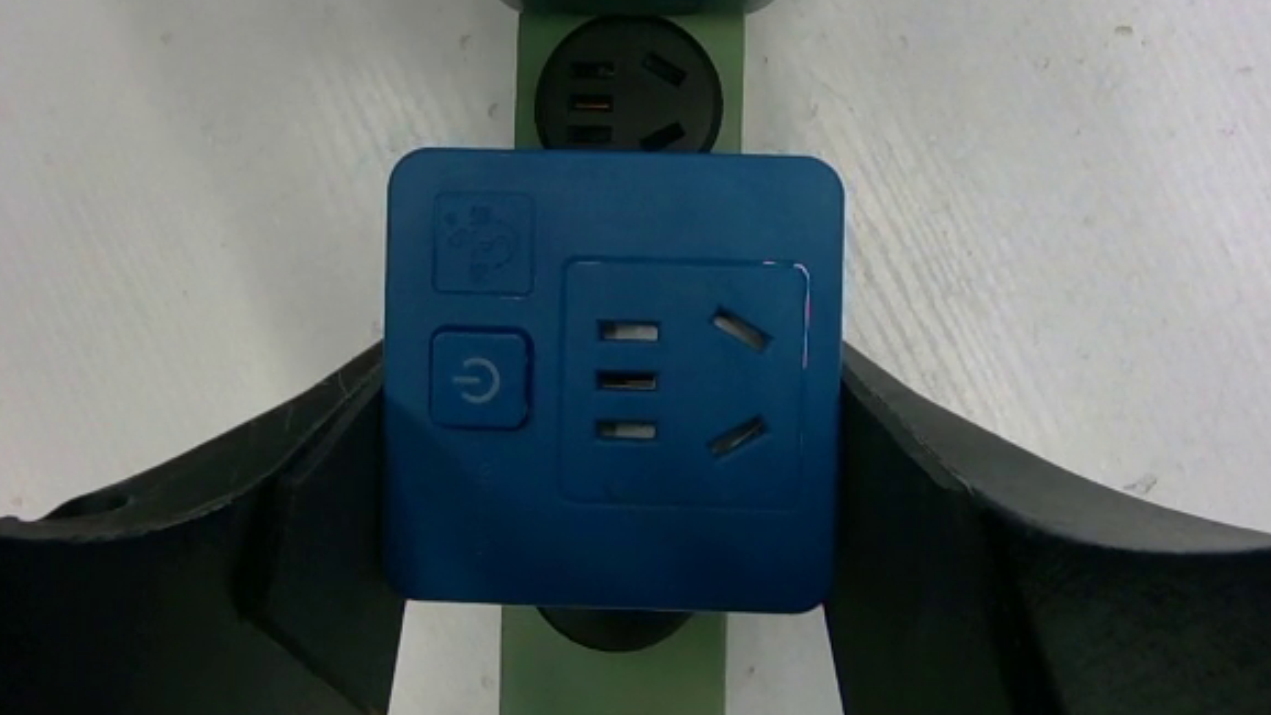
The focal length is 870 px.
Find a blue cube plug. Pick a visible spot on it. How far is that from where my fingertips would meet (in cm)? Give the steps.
Where the fingertips would meet: at (614, 346), depth ≈ 14.9 cm
Blue cube plug: at (612, 326), depth ≈ 11.1 cm
Forward = object depth - fingertip depth = 11.1 - 14.9 = -3.8 cm
Right of the fingertips ≈ 0.0 cm
Down from the fingertips ≈ -0.7 cm
Straight-line distance = √(forward² + right² + down²) = √((-3.8)² + 0.0² + (-0.7)²) = 3.9 cm
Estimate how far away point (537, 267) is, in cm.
11.1
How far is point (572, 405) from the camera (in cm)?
10.9
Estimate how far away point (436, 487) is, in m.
0.110
